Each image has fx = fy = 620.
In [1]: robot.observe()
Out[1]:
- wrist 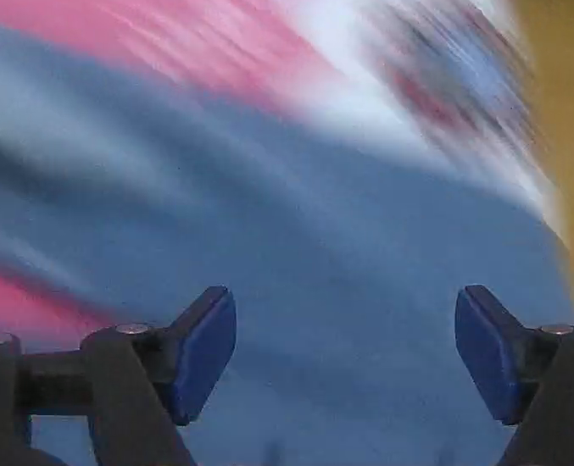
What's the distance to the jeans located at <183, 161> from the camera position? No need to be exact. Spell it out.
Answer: Thirty-four centimetres
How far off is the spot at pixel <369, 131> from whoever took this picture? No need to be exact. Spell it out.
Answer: Thirty-six centimetres
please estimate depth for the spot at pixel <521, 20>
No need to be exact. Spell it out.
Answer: One hundred fifteen centimetres
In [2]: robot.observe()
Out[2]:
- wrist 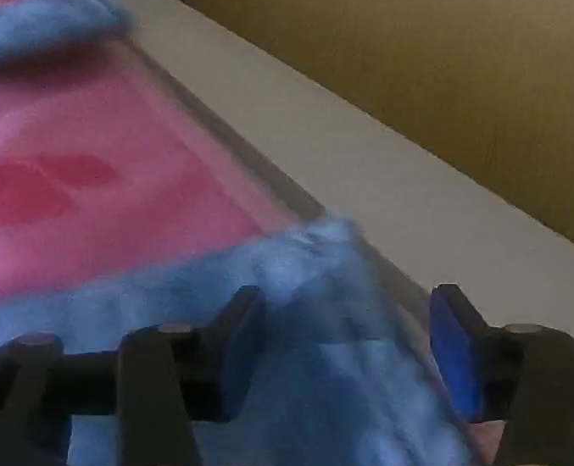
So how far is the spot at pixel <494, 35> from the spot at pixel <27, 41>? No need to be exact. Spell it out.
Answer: Forty-four centimetres
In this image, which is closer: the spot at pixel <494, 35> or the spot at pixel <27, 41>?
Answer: The spot at pixel <27, 41>
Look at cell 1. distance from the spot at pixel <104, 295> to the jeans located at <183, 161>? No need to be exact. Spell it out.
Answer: Eight centimetres
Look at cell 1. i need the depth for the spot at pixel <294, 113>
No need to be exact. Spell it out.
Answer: Thirty-six centimetres
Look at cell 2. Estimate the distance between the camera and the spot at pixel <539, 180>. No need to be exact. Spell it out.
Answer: Fifty-six centimetres
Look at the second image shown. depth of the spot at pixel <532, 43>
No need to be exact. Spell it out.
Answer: Fifty-four centimetres
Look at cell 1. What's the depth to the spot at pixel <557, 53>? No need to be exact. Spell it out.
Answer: One hundred eleven centimetres
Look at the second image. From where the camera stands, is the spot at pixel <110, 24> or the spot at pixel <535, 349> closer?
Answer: The spot at pixel <535, 349>
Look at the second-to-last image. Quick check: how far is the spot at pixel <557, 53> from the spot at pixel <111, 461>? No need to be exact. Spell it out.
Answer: One hundred twenty-three centimetres
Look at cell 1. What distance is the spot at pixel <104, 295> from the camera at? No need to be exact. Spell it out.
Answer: Thirty-one centimetres
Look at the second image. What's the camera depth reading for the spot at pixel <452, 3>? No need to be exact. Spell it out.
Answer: Sixty-one centimetres
